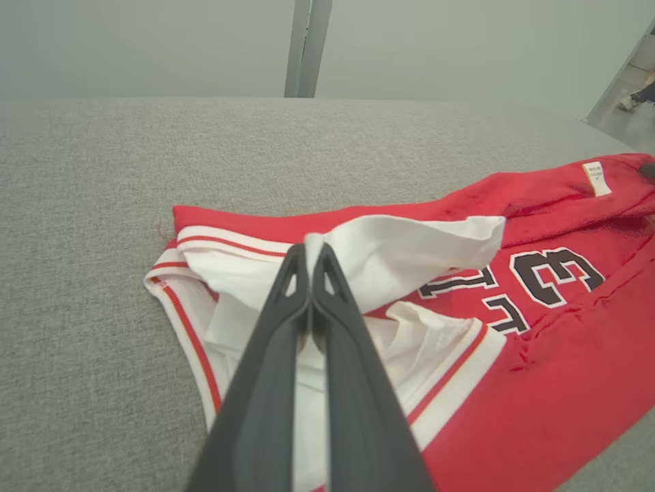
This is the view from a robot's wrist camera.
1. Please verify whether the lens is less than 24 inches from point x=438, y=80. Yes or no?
no
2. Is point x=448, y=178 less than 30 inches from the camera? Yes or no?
yes
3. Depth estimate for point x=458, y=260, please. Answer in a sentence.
The distance between the lens and point x=458, y=260 is 6.8 inches.
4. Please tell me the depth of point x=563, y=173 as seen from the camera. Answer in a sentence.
The range from the camera to point x=563, y=173 is 11.7 inches.
